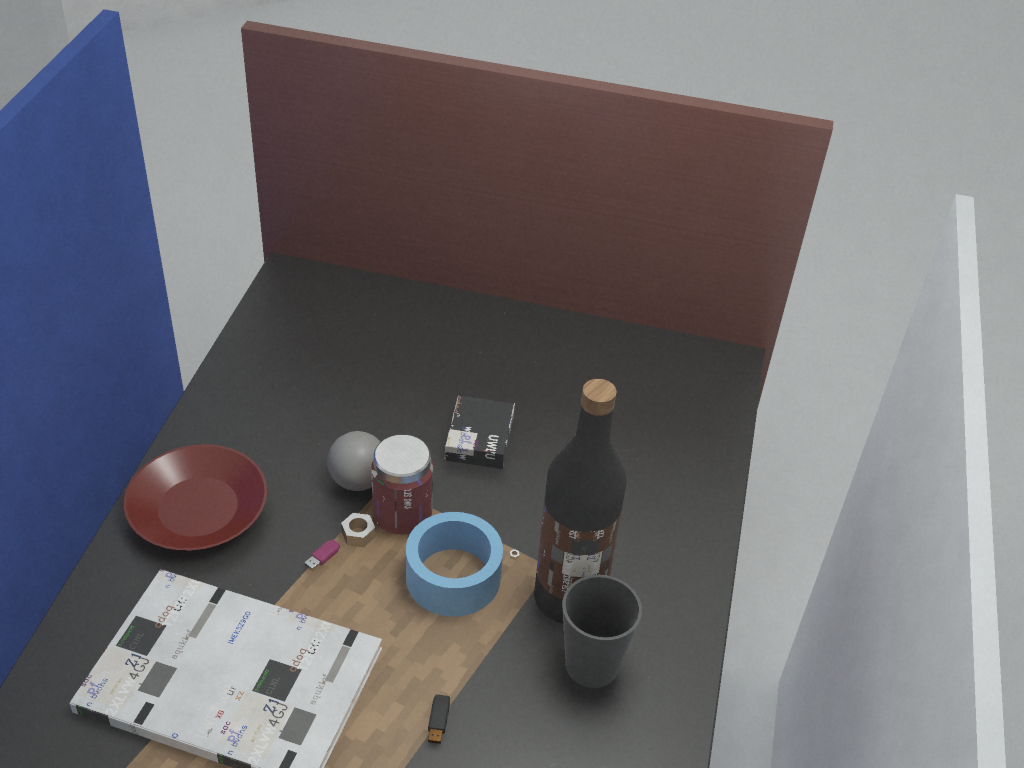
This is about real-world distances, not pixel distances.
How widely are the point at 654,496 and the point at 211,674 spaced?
527mm

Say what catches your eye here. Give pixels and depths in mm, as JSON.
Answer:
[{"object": "cup", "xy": [599, 617], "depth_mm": 1261}, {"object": "USB stick", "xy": [438, 718], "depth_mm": 1205}]

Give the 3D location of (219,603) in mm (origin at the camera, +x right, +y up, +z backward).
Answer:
(-297, -223, -1279)

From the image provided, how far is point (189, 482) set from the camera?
4.623 ft

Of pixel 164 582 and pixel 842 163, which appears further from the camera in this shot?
pixel 842 163

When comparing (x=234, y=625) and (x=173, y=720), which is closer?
(x=173, y=720)

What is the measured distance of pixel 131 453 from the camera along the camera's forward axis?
6.026 ft

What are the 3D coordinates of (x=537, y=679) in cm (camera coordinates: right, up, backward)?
(2.5, -29.4, -125.4)

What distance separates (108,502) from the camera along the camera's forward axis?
5.882 ft

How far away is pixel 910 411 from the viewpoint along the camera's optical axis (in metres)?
1.447

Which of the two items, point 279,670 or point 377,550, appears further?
point 377,550

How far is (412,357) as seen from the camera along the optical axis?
158.5 centimetres

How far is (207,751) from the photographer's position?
116.1 centimetres

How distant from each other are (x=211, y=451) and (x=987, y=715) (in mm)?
864

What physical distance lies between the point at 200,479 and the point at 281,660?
0.894 ft

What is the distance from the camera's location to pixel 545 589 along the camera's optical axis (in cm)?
128.5

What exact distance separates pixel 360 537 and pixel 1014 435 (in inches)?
68.05

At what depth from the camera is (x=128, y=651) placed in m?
1.232
